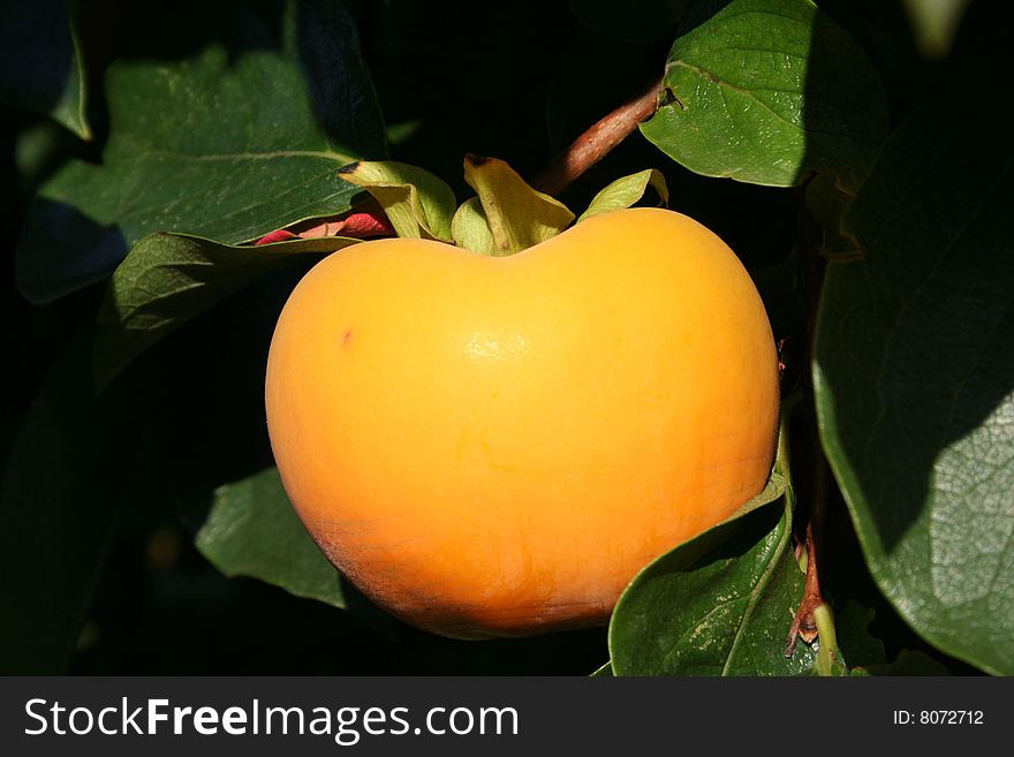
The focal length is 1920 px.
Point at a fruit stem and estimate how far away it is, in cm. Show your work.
Location: (598, 141)
Edge pixels: (539, 190), (661, 88)
Apparent span = sqrt((661 - 539)**2 + (190 - 88)**2) = 159 px
True span ~ 2.5 cm
Depth = focal length * true span / apparent span = 1920 * 2.5 / 159 = 30.2 cm
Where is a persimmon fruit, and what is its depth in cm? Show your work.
Location: (522, 416)
Edge pixels: (280, 468), (774, 361)
Apparent span = sqrt((774 - 280)**2 + (468 - 361)**2) = 505 px
True span ~ 6.9 cm
Depth = focal length * true span / apparent span = 1920 * 6.9 / 505 = 26.2 cm
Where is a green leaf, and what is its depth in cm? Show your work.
Location: (180, 288)
Edge pixels: (97, 332), (357, 240)
Apparent span = sqrt((357 - 97)**2 + (332 - 240)**2) = 276 px
True span ~ 4.4 cm
Depth = focal length * true span / apparent span = 1920 * 4.4 / 276 = 30.6 cm
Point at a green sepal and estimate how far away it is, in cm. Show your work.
Location: (407, 197)
Edge pixels: (350, 164), (449, 224)
Apparent span = sqrt((449 - 350)**2 + (224 - 164)**2) = 116 px
True span ~ 1.8 cm
Depth = focal length * true span / apparent span = 1920 * 1.8 / 116 = 29.8 cm
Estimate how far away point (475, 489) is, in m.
0.258
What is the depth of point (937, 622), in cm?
26.5
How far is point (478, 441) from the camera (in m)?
0.256
